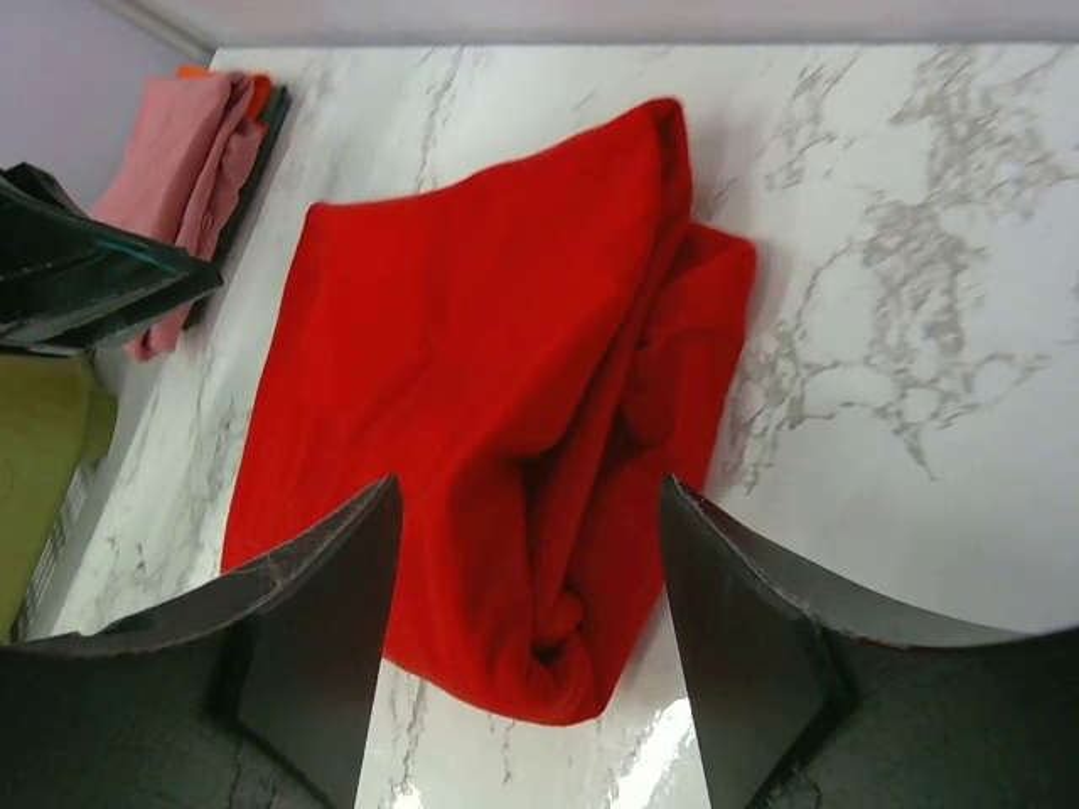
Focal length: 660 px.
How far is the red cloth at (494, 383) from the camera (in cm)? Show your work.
True size ≈ 18.3 cm
Endpoints: (413, 671), (562, 144)
Size in pixels = √((562 - 413)² + (671 - 144)²) = 548 px
Distance from the camera = focal length · true size / size in pixels = 660 · 18.3 / 548 = 22.0 cm
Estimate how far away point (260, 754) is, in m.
0.074
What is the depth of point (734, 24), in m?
0.226
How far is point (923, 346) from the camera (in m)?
0.168
